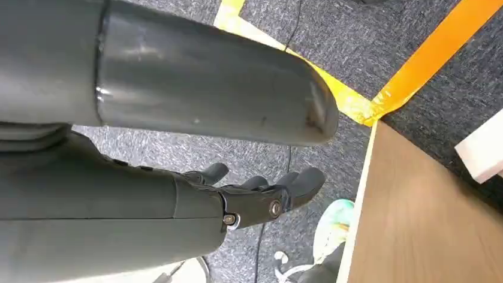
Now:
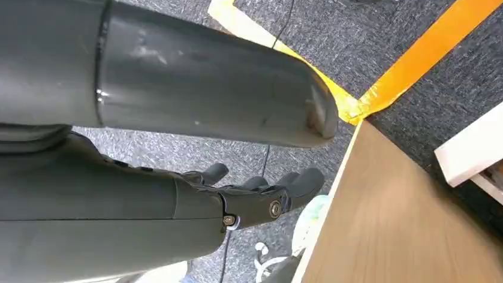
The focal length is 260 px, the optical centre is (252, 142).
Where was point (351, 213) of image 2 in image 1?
[382, 217]
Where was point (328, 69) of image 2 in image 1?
[339, 72]
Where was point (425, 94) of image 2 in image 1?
[441, 90]
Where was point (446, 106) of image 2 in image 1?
[464, 101]
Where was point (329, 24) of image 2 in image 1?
[336, 28]
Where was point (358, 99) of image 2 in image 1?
[371, 100]
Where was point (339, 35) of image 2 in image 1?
[347, 38]
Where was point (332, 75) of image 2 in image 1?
[343, 78]
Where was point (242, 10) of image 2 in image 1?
[248, 20]
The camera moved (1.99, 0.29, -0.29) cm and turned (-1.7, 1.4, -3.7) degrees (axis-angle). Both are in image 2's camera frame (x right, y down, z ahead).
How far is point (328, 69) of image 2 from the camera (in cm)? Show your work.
Same point in image 1: (339, 72)
Lens distortion: small
Corrected for the turn = (339, 72) rotated by (1.7, -1.4, 3.7) degrees = (337, 70)
Shift in x = 337 - 328 = 9 px, too small to triangulate
Depth by eye ≈ 62.0 cm
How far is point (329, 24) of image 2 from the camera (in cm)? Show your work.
Same point in image 1: (336, 28)
Lens distortion: small
Corrected for the turn = (336, 28) rotated by (1.7, -1.4, 3.7) degrees = (338, 25)
Shift in x = 338 - 329 = 9 px, too small to triangulate
Depth by eye ≈ 58.7 cm
